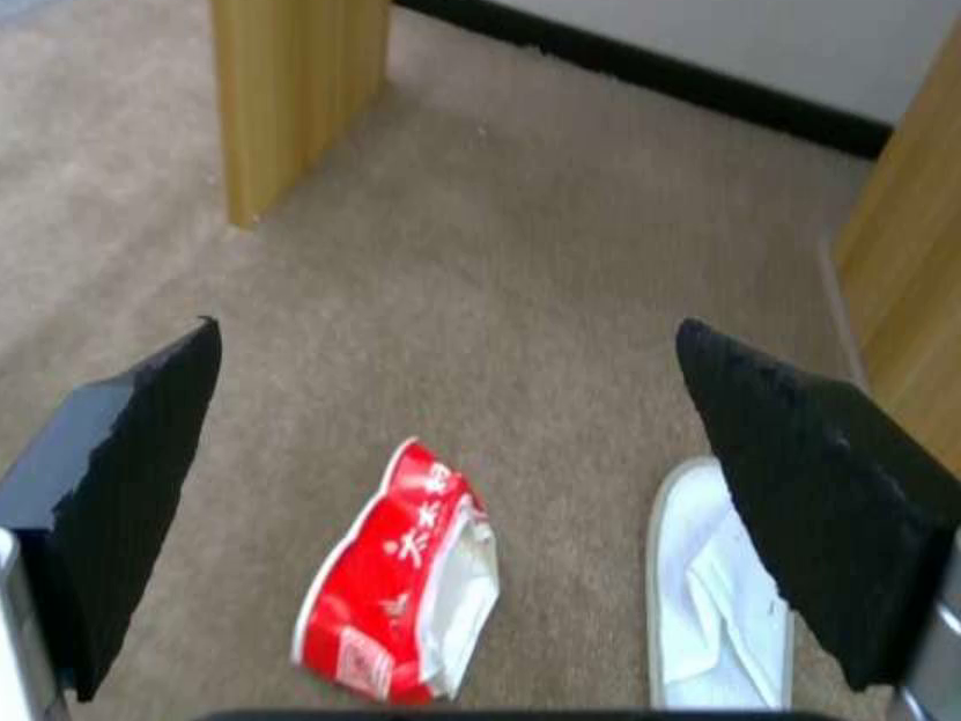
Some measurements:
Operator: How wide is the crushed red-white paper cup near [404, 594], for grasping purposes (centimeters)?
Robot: 10.8 cm.
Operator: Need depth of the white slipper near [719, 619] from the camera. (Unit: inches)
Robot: 15.0 in.
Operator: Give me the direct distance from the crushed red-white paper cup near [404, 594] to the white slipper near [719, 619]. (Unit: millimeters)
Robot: 219 mm.
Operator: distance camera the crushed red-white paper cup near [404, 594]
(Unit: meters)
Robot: 0.360 m.
